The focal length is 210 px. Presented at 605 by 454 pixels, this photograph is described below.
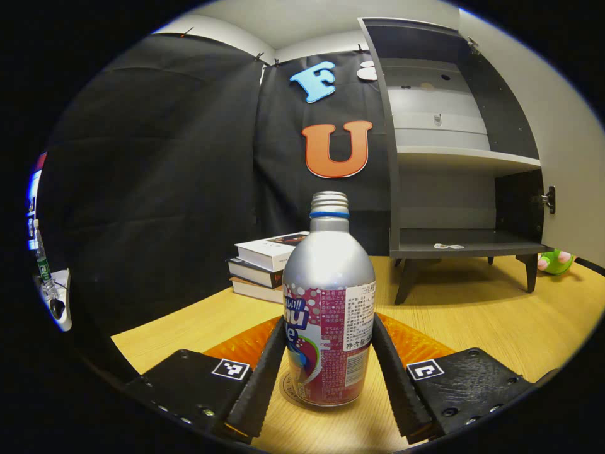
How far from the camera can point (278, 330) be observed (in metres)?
0.114

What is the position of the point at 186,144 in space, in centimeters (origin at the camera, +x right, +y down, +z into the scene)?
(-49.6, -37.8, 67.4)

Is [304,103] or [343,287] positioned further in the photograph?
[304,103]

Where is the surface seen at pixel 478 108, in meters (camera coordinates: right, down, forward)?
(0.565, -0.471, 0.364)

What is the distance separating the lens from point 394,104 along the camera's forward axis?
49.7 centimetres

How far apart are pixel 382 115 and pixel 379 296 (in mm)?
798

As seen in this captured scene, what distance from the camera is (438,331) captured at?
23.3cm

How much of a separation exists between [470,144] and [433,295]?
1.721 feet

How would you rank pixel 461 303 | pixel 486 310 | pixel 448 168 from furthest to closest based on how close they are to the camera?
pixel 448 168 > pixel 461 303 > pixel 486 310

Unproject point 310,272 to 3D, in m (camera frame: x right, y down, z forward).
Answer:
(0.004, 0.027, 0.103)

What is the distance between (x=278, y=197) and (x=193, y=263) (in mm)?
487

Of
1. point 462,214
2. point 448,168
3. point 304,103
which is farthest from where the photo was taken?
point 304,103

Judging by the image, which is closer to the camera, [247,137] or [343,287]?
[343,287]

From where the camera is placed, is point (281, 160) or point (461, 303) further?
point (281, 160)

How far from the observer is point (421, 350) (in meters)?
0.074

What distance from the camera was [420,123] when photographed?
469 mm

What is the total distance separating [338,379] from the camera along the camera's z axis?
0.302 feet

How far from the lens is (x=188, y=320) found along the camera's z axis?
32.8cm

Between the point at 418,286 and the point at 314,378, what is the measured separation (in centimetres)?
43.0

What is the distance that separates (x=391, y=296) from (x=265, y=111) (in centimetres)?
103.9

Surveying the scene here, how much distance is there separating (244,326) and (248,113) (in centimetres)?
98.7

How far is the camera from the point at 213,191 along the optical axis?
772mm

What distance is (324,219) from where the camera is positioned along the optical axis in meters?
0.121
